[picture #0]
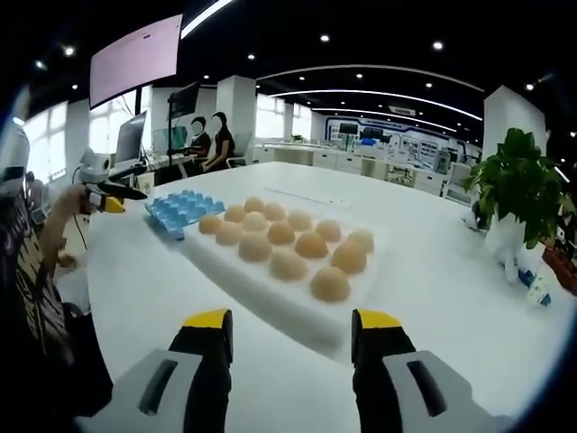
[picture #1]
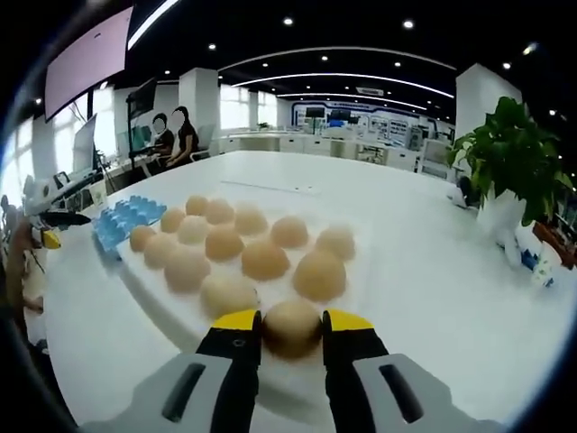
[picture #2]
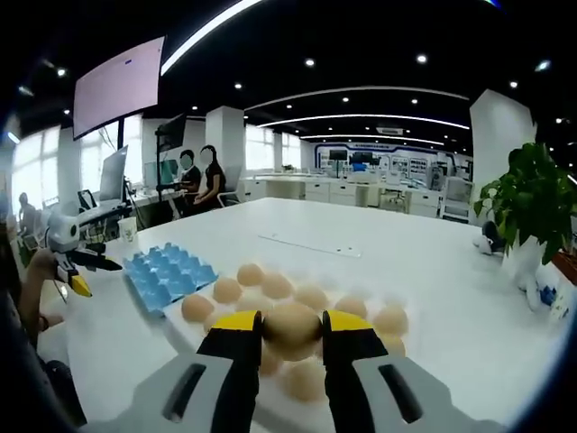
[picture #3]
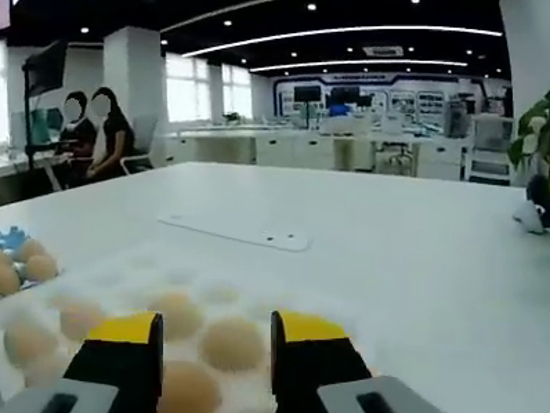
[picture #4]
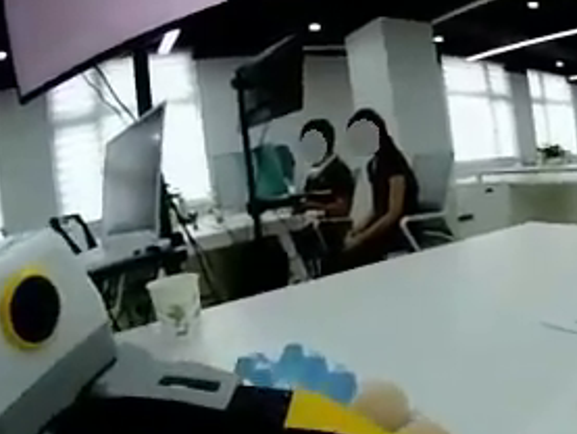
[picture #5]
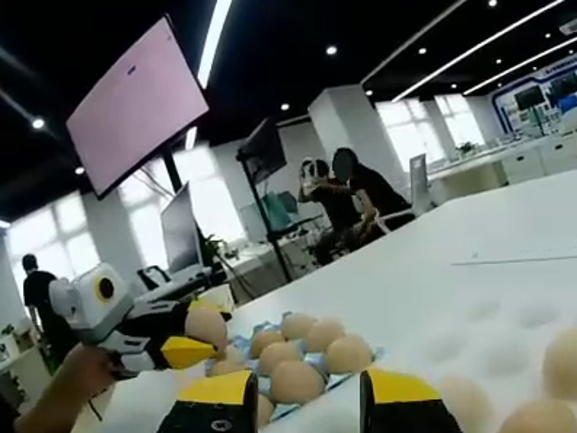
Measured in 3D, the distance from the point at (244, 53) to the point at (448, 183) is 265 centimetres.
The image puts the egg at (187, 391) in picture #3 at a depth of 13 centimetres.
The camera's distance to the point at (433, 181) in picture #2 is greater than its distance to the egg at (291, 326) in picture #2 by 237 centimetres.
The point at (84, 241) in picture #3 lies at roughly 40 centimetres from the camera.
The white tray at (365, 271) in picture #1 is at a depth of 17 centimetres.
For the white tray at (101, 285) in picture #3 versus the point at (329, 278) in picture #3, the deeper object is the point at (329, 278) in picture #3.
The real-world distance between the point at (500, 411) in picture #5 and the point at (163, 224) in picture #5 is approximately 111 centimetres.
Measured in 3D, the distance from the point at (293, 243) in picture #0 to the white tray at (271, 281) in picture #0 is 8 centimetres.
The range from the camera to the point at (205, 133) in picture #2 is 456 centimetres.
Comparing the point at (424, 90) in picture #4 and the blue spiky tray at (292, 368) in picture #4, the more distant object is the point at (424, 90) in picture #4.
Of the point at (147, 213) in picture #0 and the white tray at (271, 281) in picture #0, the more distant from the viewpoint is the point at (147, 213) in picture #0.
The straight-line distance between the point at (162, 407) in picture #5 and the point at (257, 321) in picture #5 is 28 centimetres.
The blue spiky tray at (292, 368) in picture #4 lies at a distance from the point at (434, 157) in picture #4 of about 222 centimetres.
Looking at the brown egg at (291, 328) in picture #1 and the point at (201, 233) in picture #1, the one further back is the point at (201, 233) in picture #1.
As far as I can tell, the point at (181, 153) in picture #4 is 461 centimetres from the camera.
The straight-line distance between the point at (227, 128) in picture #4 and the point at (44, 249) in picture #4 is 484 centimetres.
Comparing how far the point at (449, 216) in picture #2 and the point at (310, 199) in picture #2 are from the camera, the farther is the point at (310, 199) in picture #2.
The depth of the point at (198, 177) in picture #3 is 90 centimetres.
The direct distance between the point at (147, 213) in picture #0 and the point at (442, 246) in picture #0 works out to 76 centimetres.
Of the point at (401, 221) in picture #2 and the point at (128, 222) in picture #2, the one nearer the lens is the point at (128, 222) in picture #2.
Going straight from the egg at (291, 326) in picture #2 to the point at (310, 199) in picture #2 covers 295 centimetres.
